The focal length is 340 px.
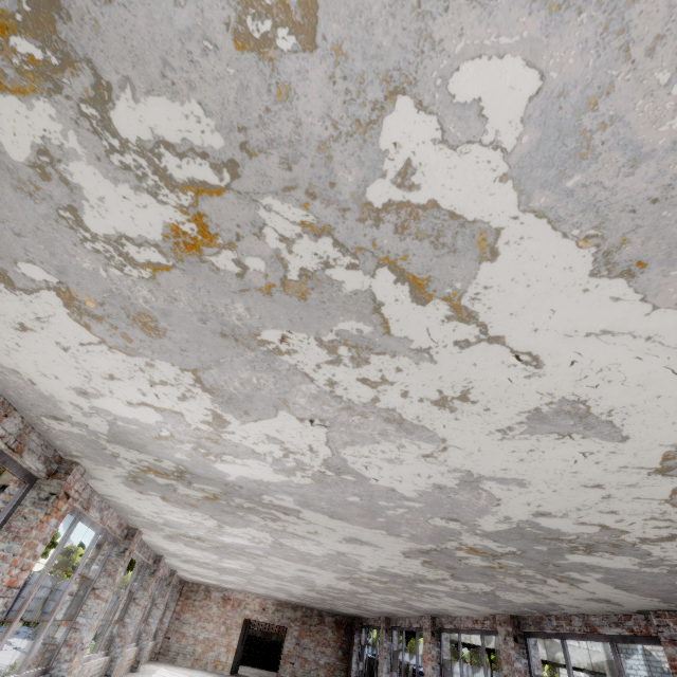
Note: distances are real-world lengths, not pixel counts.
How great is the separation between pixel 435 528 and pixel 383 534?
0.96 m

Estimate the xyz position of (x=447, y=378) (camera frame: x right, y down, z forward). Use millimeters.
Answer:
(659, 239, 2037)

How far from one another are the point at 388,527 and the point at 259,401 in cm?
317

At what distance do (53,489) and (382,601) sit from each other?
10.9m

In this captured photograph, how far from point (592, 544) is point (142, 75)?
547cm

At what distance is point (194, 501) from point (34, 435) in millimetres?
2331

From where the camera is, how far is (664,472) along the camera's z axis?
8.02 feet

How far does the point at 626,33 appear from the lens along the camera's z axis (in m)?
0.88

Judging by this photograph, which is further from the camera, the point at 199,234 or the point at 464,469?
the point at 464,469

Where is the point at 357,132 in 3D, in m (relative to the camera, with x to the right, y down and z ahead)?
(0.06, -0.70, 1.14)

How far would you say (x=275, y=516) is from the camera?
514cm

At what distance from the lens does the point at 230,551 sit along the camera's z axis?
8391 millimetres

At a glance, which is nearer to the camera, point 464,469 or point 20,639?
point 464,469

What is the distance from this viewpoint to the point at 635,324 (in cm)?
154

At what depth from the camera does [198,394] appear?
2.67 meters

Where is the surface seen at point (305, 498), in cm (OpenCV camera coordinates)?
(-42, 201, 425)

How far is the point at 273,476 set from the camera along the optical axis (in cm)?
382

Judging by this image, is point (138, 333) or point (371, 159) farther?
point (138, 333)

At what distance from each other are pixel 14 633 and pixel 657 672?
44250mm

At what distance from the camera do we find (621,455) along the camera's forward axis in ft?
7.77

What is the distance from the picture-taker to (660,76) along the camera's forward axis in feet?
3.05

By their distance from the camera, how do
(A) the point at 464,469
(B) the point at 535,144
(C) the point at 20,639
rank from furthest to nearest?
1. (C) the point at 20,639
2. (A) the point at 464,469
3. (B) the point at 535,144

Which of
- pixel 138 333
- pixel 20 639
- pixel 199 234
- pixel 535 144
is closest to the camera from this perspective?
pixel 535 144
